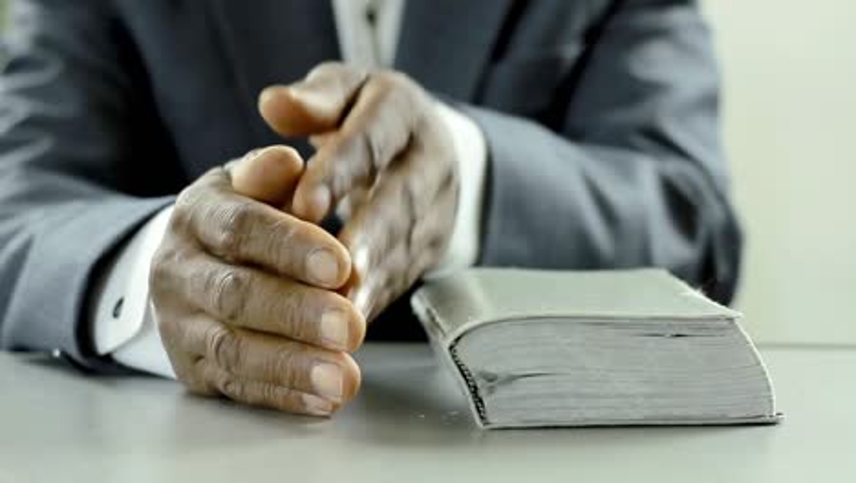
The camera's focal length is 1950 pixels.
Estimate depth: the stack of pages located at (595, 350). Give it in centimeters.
81 centimeters

